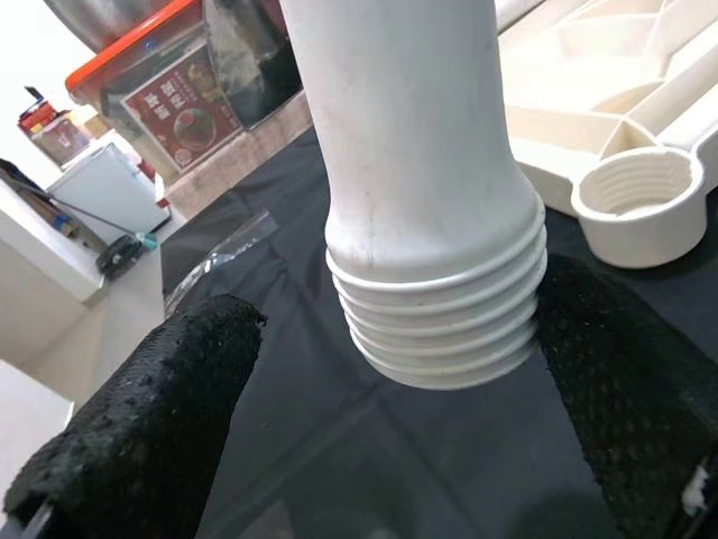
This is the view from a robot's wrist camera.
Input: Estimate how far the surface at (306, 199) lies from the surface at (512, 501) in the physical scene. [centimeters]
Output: 40.8 centimeters
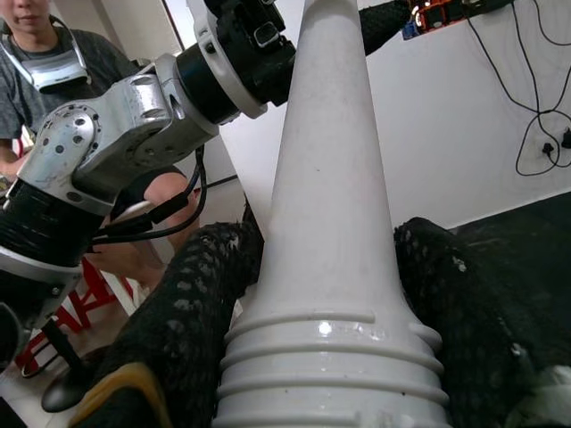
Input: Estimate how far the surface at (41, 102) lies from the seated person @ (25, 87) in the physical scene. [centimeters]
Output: 5.7 centimeters
